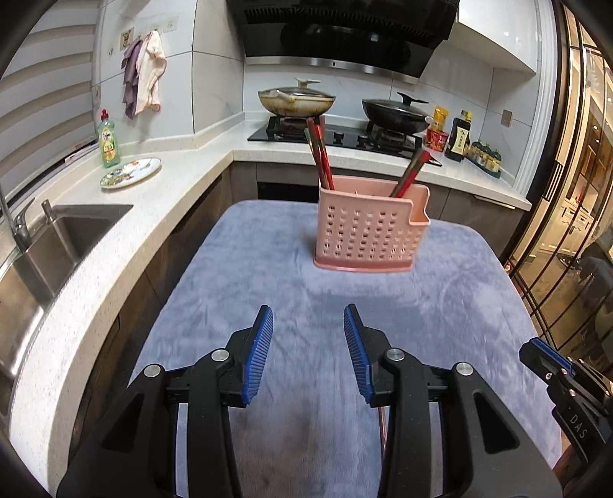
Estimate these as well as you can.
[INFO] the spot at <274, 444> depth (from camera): 187 mm.
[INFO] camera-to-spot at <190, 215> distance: 483 mm.
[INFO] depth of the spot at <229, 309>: 324 mm.
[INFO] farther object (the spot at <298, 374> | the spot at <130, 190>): The spot at <130, 190>.
